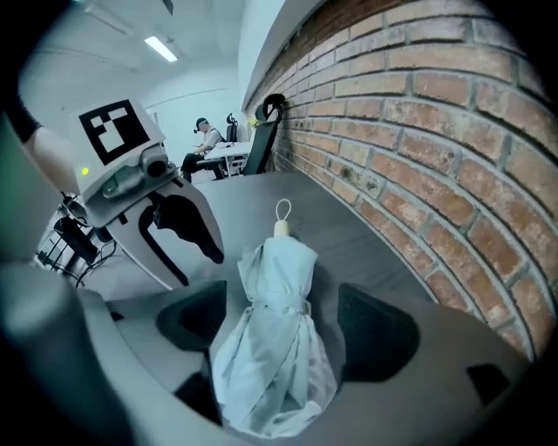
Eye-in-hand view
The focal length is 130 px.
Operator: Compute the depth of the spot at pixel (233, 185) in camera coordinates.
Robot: approximately 53.1 cm
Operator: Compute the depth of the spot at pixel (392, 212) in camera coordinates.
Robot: approximately 24.2 cm
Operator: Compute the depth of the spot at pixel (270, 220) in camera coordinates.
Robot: approximately 34.5 cm
